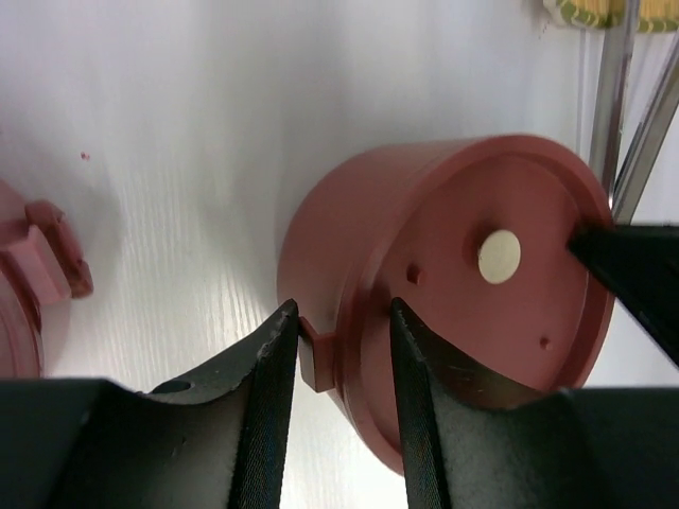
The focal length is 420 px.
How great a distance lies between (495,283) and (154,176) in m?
0.157

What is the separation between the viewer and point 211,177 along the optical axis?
19.8 cm

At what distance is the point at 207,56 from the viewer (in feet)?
0.612

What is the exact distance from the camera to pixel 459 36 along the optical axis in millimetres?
243

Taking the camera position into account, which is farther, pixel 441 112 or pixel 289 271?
pixel 441 112

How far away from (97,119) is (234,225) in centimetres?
7.4

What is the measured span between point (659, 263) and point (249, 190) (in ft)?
0.595

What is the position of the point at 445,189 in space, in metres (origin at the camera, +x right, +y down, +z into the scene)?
(0.036, -0.024, 0.149)

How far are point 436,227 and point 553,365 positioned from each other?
0.105 meters

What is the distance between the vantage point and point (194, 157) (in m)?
0.193

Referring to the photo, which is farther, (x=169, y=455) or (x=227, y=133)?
(x=227, y=133)

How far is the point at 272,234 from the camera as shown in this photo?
0.713ft

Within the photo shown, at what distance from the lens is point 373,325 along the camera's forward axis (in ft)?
0.479

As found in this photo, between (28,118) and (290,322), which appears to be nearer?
(290,322)

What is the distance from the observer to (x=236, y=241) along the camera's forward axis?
210mm

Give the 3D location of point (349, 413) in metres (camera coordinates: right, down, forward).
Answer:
(0.001, 0.054, 0.144)

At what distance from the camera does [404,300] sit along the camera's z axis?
0.151 m

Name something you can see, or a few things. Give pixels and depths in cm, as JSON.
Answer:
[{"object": "box", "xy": [350, 212], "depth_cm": 16.2}]
